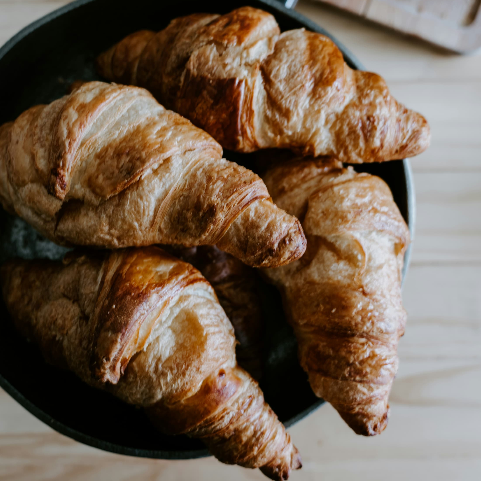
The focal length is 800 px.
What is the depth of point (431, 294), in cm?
52.1
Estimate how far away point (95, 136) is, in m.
0.36
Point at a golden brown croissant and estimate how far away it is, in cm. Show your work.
Position in the image: (268, 87)
Endpoints: (117, 44), (427, 135)
Size in pixels = √((427 - 117)² + (135 - 44)²) = 323 px
True size ≈ 15.5 cm
Distance = focal length × true size / size in pixels = 800 × 15.5 / 323 = 38.4 cm
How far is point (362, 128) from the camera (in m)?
0.38
